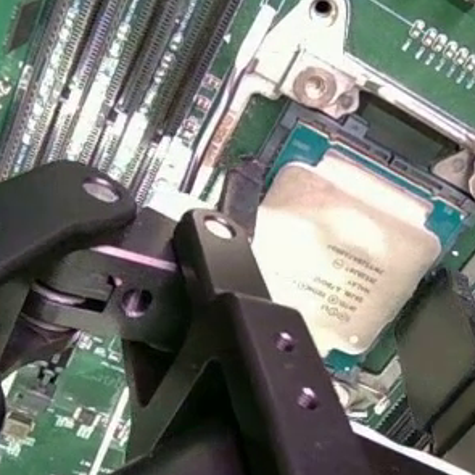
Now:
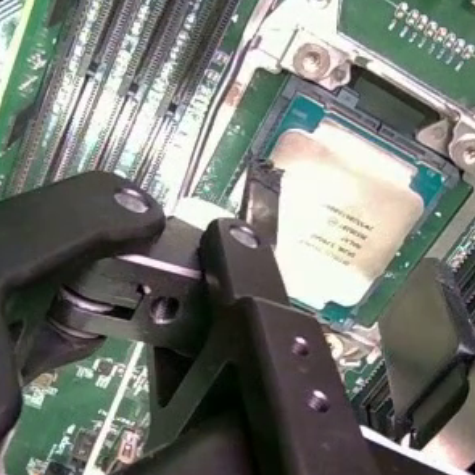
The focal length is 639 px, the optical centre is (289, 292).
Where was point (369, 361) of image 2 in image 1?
[377, 411]
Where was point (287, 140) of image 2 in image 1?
[287, 175]
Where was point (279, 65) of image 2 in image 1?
[278, 90]
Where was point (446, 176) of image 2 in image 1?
[466, 213]
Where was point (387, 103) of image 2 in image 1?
[400, 133]
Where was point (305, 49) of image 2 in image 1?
[307, 73]
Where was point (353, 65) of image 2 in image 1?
[362, 90]
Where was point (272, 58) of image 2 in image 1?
[270, 83]
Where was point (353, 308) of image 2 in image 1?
[360, 356]
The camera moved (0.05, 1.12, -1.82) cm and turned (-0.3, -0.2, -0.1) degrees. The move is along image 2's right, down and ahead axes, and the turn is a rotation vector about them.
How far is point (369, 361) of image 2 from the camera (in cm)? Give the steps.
Same point in image 1: (377, 411)
Lens distortion: small
With the camera's turn undone = (377, 411) rotated by (0.3, 0.2, 0.1) degrees = (379, 408)
Shift in y = 408 - 361 = 47 px
Pixels from centre = 408 - 292 = 116 px
Depth = (focal length * move down - pixels from centre * move ahead) / shift = (639 * 1.12 - 116 * (-1.82)) / 47 = (715.68 - (-211.12)) / 47 = 926.8 / 47 = 19.7 cm
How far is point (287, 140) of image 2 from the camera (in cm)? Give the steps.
Same point in image 1: (287, 175)
Lens distortion: small
With the camera's turn undone = (287, 175) rotated by (0.3, 0.2, 0.1) degrees = (289, 172)
Shift in y = 172 - 140 = 32 px
Pixels from centre = 172 - 292 = -120 px
Depth = (focal length * move down - pixels from centre * move ahead) / shift = (639 * 1.12 - (-120) * (-1.82)) / 32 = (715.68 - 218.4) / 32 = 497.28 / 32 = 15.5 cm
